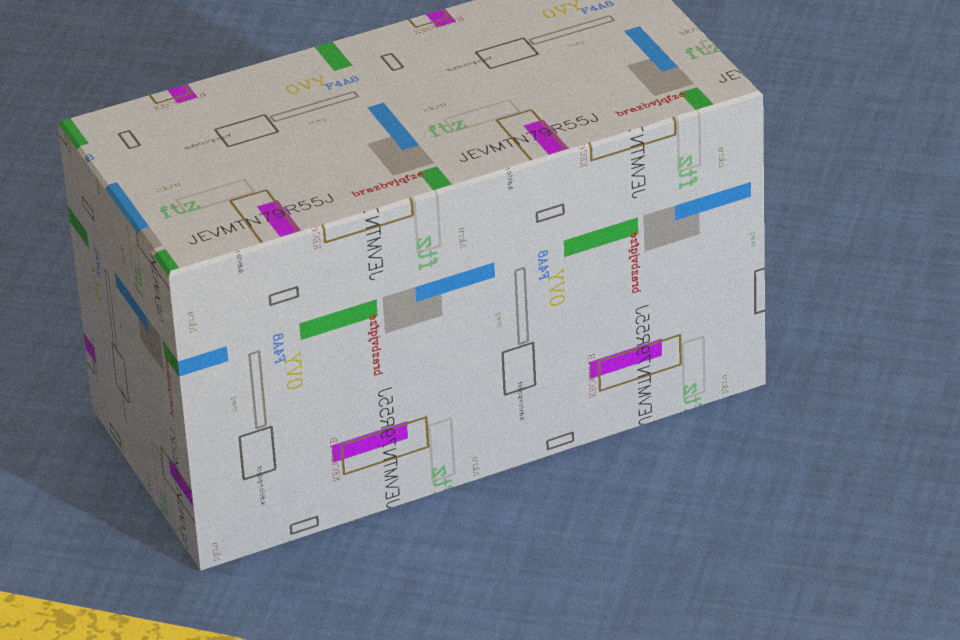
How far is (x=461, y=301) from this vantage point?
3.012 ft

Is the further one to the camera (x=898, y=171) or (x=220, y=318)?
(x=898, y=171)

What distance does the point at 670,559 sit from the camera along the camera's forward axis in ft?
3.031

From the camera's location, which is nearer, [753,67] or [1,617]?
[1,617]

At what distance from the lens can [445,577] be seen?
92.2 cm

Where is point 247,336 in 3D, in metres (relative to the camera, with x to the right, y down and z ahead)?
(-0.047, 0.003, 0.898)

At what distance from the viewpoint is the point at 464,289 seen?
3.007ft

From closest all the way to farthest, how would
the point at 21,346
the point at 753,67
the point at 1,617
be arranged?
the point at 1,617, the point at 21,346, the point at 753,67

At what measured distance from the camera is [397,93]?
3.047 ft

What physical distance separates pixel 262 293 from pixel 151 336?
1.12 inches

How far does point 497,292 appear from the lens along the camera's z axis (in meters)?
0.921

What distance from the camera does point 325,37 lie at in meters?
1.090

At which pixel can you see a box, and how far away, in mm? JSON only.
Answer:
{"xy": [415, 260], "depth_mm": 907}

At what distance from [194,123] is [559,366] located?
0.093 meters

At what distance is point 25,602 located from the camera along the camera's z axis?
2.826ft

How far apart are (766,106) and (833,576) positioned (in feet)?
0.572

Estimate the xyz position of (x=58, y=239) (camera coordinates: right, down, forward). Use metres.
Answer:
(-0.098, -0.019, 1.026)
